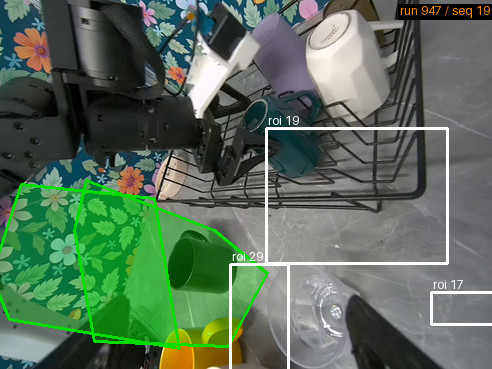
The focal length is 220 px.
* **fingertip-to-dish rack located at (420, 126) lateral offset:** right 148 millimetres
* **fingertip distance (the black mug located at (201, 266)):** 276 millimetres
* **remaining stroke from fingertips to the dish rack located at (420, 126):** 110 millimetres
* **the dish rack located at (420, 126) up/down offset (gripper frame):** up 44 millimetres
